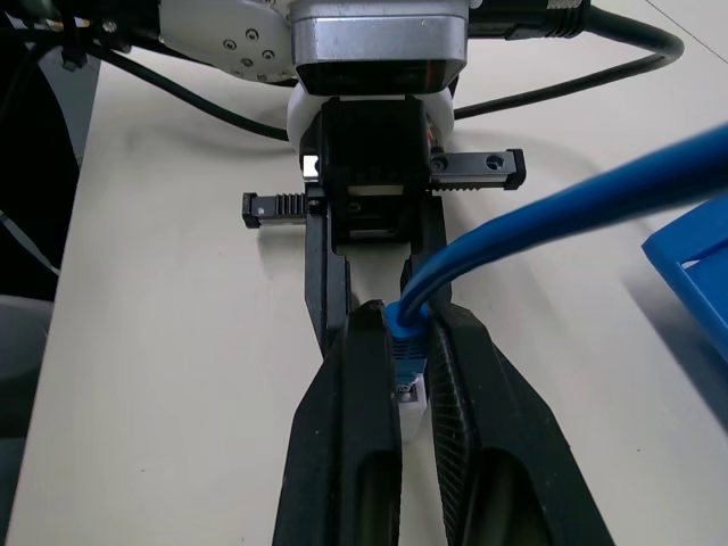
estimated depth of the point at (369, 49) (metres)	0.098
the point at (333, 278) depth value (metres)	0.144
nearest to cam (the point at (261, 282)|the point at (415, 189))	point at (415, 189)
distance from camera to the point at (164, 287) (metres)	0.188
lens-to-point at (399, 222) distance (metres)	0.171
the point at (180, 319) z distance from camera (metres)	0.179
